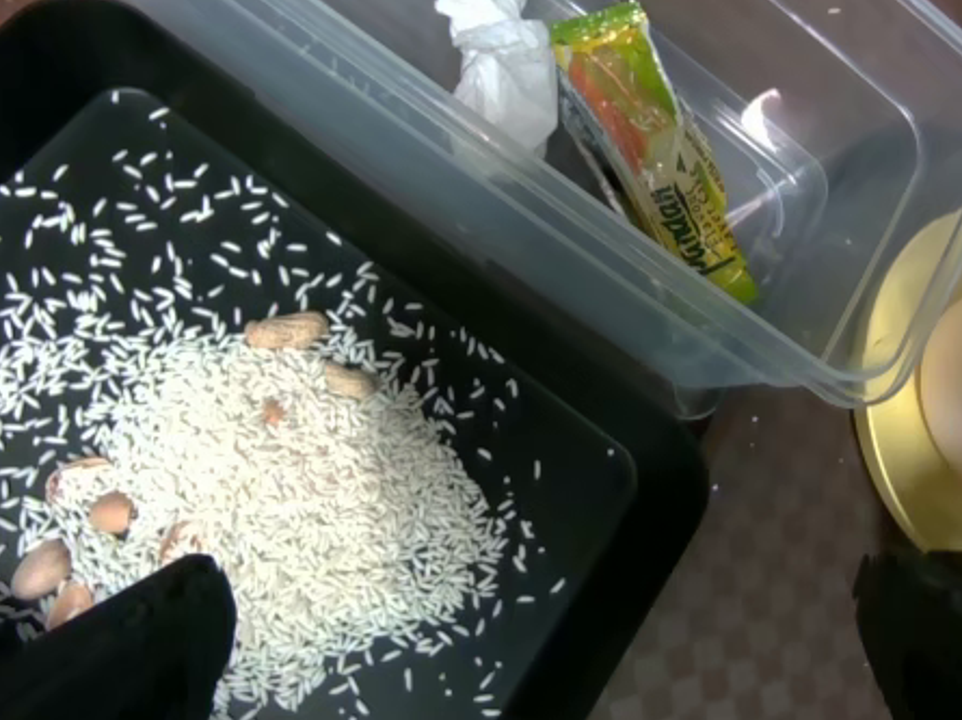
the white tissue at (506, 87) L/R of the jaws ... left
end effector approach distance the white tissue at (506, 87) (centimeters) ... 19.5
left-right and up-down from the gripper axis to the yellow-green snack wrapper at (628, 115) (centimeters; use signs: + is right and up) ... (3.6, 3.0)
tool-frame up/down offset to the white tissue at (506, 87) (centimeters; use signs: + is up) ... 4.3
